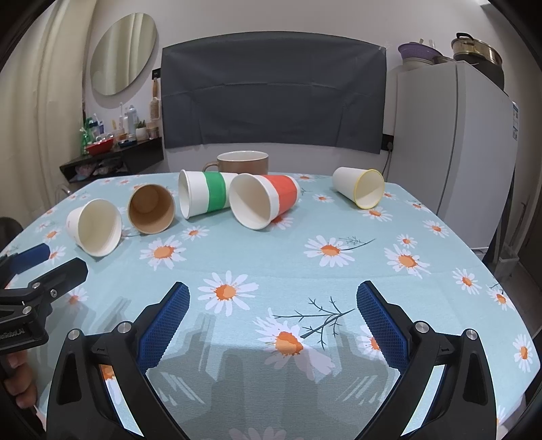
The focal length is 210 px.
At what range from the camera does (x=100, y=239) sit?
0.692ft

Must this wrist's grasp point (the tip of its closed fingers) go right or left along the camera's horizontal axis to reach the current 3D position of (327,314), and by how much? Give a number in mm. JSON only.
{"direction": "right", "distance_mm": 48}

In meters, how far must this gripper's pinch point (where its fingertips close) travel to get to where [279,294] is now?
0.061

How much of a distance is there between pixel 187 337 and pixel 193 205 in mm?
183

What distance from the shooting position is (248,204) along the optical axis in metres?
0.292

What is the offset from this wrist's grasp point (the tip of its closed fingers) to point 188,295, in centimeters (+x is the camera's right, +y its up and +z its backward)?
(-4.8, -0.4, 2.1)

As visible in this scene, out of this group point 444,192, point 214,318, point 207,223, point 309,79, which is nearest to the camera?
point 214,318

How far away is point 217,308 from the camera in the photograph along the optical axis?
166mm

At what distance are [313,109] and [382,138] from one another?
39.1 centimetres

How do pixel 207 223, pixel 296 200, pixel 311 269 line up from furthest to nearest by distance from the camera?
1. pixel 296 200
2. pixel 207 223
3. pixel 311 269

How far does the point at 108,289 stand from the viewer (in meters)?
0.165

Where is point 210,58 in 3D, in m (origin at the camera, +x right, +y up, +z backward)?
(-0.293, 0.824, -0.755)

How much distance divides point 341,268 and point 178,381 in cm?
19.0

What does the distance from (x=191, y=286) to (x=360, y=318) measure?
0.159 metres

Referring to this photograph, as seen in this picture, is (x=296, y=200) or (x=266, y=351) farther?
(x=296, y=200)

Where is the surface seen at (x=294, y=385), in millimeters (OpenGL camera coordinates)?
(16, -107, -109)

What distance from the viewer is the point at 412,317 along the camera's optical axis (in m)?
0.148

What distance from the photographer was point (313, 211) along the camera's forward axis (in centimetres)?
33.7

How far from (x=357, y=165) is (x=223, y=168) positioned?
0.854 metres

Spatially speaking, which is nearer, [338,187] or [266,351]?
[266,351]

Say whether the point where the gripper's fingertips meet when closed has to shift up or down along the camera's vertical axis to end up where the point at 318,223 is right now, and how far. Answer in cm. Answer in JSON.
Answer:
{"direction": "up", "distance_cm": 3.9}

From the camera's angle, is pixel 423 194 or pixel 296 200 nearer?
pixel 296 200

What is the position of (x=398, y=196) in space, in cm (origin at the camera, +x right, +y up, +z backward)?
(30.5, 6.9, -42.6)

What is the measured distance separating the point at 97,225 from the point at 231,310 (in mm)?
210

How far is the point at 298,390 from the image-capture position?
10.5cm

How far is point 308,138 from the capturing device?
3.078 ft

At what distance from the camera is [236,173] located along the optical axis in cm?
35.3
